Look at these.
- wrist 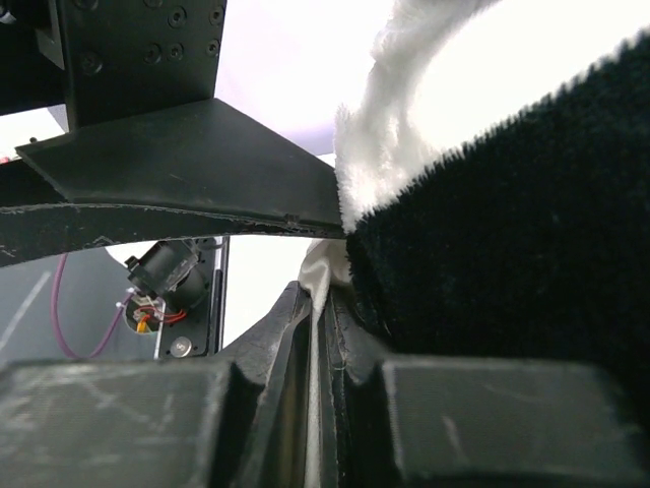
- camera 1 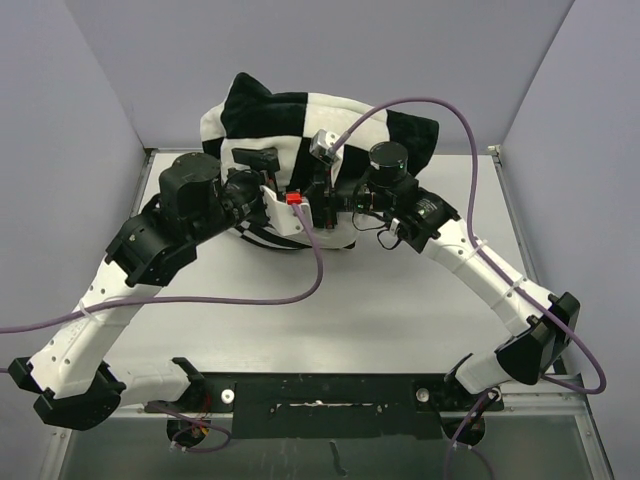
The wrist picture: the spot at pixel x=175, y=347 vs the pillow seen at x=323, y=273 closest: the pillow seen at x=323, y=273
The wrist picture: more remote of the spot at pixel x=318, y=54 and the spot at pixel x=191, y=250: the spot at pixel x=318, y=54
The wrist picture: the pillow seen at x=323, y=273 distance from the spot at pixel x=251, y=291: 0.480 meters
